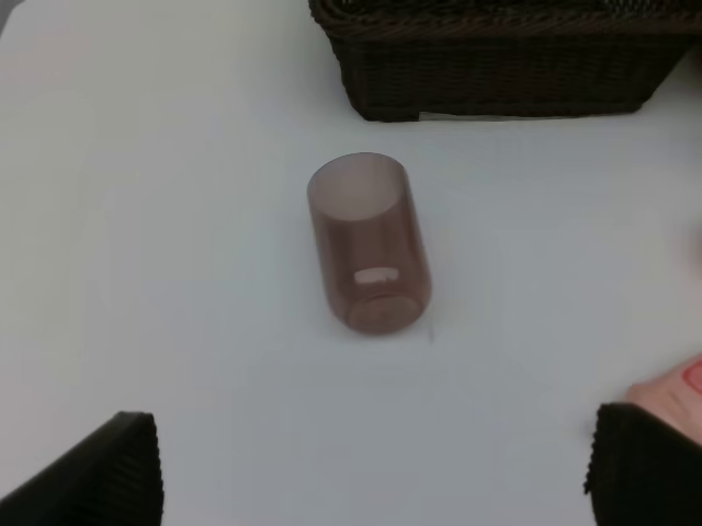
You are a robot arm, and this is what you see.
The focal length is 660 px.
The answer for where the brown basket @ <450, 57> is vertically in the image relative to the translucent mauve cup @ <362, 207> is up.
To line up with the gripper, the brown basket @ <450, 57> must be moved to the left in this image.
